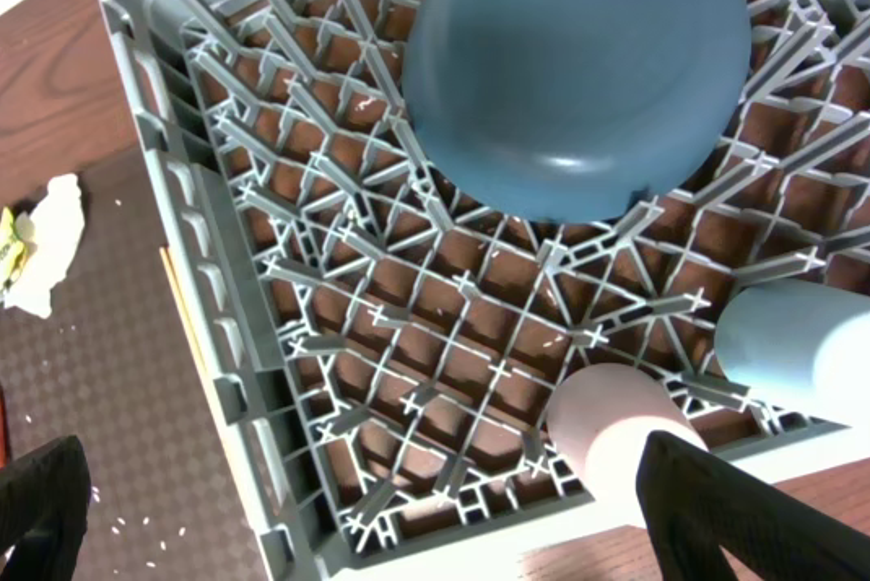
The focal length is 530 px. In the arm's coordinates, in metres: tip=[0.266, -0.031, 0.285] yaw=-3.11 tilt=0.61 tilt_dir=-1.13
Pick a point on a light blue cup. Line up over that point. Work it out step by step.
Light blue cup: pixel (805, 334)
Where the gripper would land: (478, 385)
Offset right in the image ≈ 0.158 m
Offset up in the image ≈ 0.032 m
Image right, in the arm's axes = (cos(yaw), sin(yaw)) = (cos(-3.11), sin(-3.11)) = (-1.000, -0.032)
Image up, in the arm's axes = (-sin(yaw), cos(yaw)) = (0.032, -1.000)
Move = offset right × image right + offset up × image up = 0.158 × (-1.000, -0.032) + 0.032 × (0.032, -1.000) = (-0.157, -0.037) m
Goal = tip + move = (0.266, -0.031) + (-0.157, -0.037) = (0.109, -0.068) m
Length of the move = √((-0.157)² + (-0.037)²) = 0.161 m
Lined up already (within 0.02 m)? 0.161 ≥ 0.02, so no
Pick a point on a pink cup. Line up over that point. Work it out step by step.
Pink cup: pixel (610, 404)
Where the gripper would land: (478, 385)
Offset right in the image ≈ 0.074 m
Offset up in the image ≈ -0.004 m
Image right, in the arm's axes = (cos(yaw), sin(yaw)) = (cos(-3.11), sin(-3.11)) = (-1.000, -0.032)
Image up, in the arm's axes = (-sin(yaw), cos(yaw)) = (0.032, -1.000)
Move = offset right × image right + offset up × image up = 0.074 × (-1.000, -0.032) + (-0.004) × (0.032, -1.000) = (-0.074, 0.002) m
Goal = tip + move = (0.266, -0.031) + (-0.074, 0.002) = (0.192, -0.029) m
Length of the move = √((-0.074)² + 0.002²) = 0.074 m
Lined up already (within 0.02 m)? 0.074 ≥ 0.02, so no
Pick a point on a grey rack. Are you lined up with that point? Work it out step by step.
Grey rack: pixel (246, 46)
Where the gripper would land: (478, 385)
Offset right in the image ≈ -0.182 m
Offset up in the image ≈ 0.270 m
Image right, in the arm's axes = (cos(yaw), sin(yaw)) = (cos(-3.11), sin(-3.11)) = (-1.000, -0.032)
Image up, in the arm's axes = (-sin(yaw), cos(yaw)) = (0.032, -1.000)
Move = offset right × image right + offset up × image up = -0.182 × (-1.000, -0.032) + 0.270 × (0.032, -1.000) = (0.191, -0.264) m
Goal = tip + move = (0.266, -0.031) + (0.191, -0.264) = (0.457, -0.295) m
Length of the move = √(0.191² + (-0.264)²) = 0.326 m
Lined up (within 0.02 m)? 0.326 ≥ 0.02, so no
